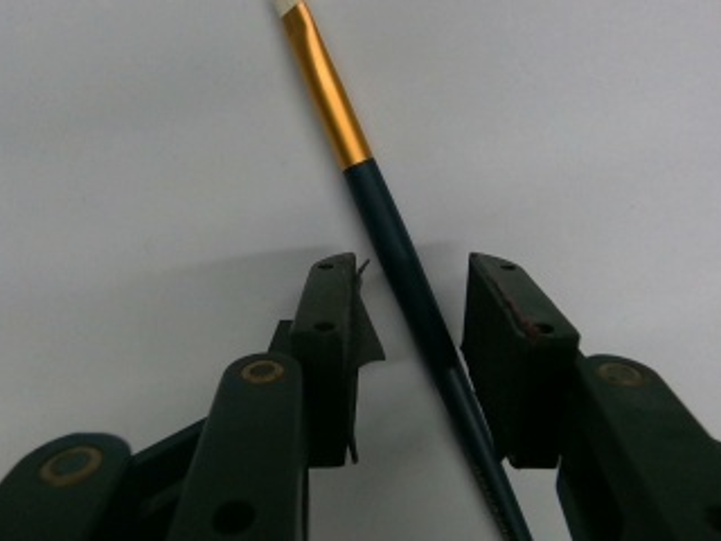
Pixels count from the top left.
Q: depth from camera for the thin paintbrush at (384,213)
Report lengths in centimeters. No need to be exact.
A: Roughly 11 cm.
Q: What's the distance from my viewpoint to pixel (102,312)? Report lengths in centimeters. No need to be exact.
A: Roughly 10 cm.
Q: camera to pixel (704,43) distance pls
Report lengths in centimeters. No need to be exact.
A: Roughly 12 cm.
Q: what's the real distance pixel (285,303) to the thin paintbrush at (384,213)
Report lengths in centimeters. No need to be exact.
A: Roughly 3 cm.
Q: Distance of pixel (604,323) from the lens? Report lengths in centimeters. No need to be exact.
A: Roughly 12 cm.
Q: Is pixel (485,179) more distant from the camera than 30 cm? Answer yes or no.
A: No.
Q: i need the depth for pixel (287,262)
Report lengths in centimeters. No need to be exact.
A: Roughly 11 cm.
